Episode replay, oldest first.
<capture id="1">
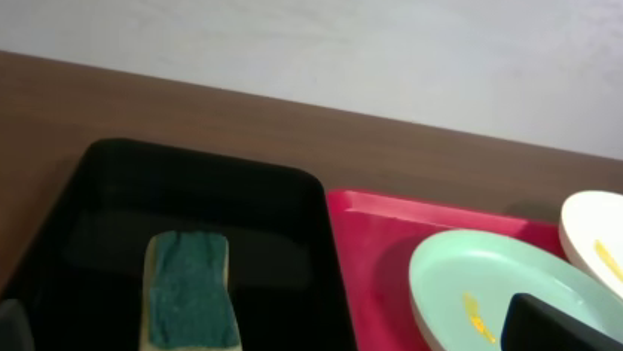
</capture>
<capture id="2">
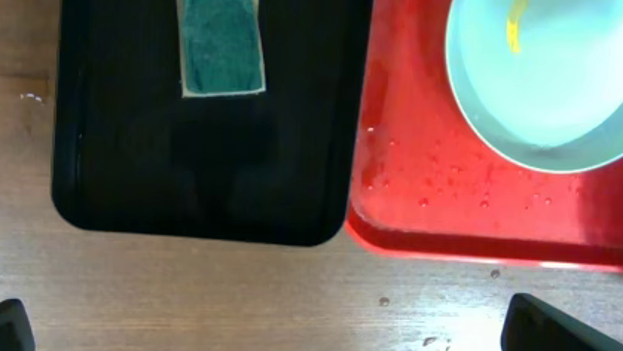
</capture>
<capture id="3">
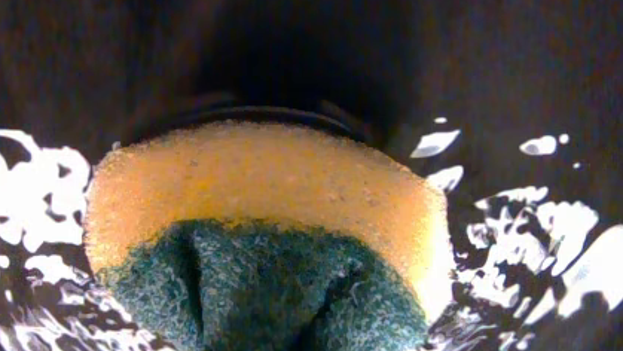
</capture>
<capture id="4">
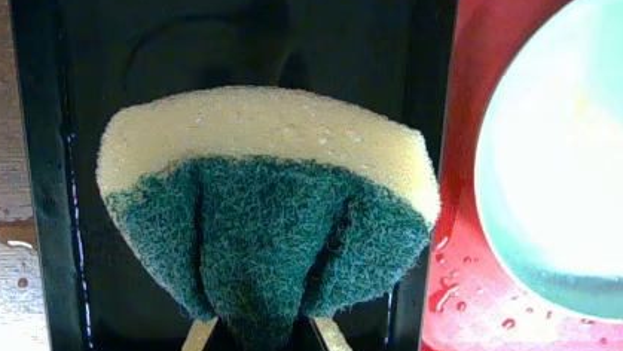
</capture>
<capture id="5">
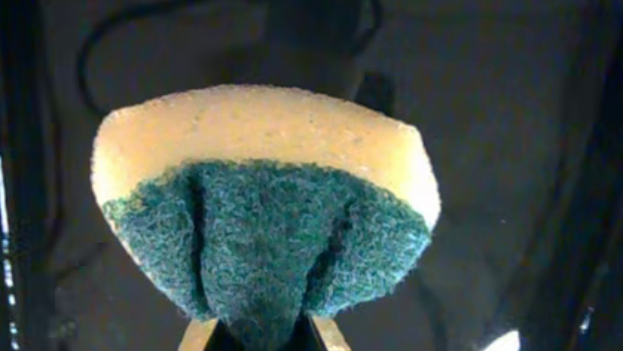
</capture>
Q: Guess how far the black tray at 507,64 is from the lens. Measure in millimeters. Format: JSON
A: {"estimate_mm": 128}
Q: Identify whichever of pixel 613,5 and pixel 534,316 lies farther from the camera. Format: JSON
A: {"estimate": "pixel 534,316"}
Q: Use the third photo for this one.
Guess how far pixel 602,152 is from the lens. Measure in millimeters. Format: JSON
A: {"estimate_mm": 95}
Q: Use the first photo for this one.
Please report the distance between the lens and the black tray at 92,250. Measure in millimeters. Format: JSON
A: {"estimate_mm": 319}
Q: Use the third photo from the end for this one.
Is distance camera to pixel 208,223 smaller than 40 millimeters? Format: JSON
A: {"estimate": false}
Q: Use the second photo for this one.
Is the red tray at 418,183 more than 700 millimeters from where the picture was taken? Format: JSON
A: {"estimate": false}
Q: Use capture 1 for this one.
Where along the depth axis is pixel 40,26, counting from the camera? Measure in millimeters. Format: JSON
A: {"estimate_mm": 536}
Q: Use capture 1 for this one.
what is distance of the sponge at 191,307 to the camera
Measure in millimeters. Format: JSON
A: {"estimate_mm": 271}
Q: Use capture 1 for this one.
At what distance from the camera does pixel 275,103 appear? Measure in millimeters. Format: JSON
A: {"estimate_mm": 616}
